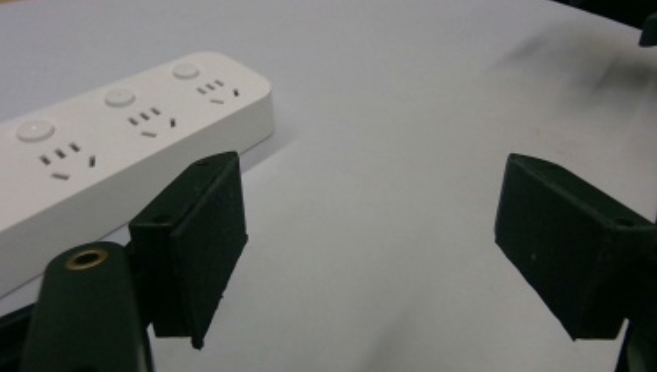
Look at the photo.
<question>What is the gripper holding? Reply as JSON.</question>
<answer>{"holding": null}</answer>
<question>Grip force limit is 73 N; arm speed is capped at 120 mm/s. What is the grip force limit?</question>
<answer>73 N</answer>
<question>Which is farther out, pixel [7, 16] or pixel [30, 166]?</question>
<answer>pixel [7, 16]</answer>
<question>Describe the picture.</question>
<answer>A robot gripper's two open jaws are above a pale surface, with a multi-socket power strip lying at the left.</answer>
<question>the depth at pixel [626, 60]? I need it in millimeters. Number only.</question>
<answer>386</answer>
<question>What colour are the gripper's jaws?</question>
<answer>Black</answer>
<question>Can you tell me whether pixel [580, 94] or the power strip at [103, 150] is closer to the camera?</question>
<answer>power strip at [103, 150]</answer>
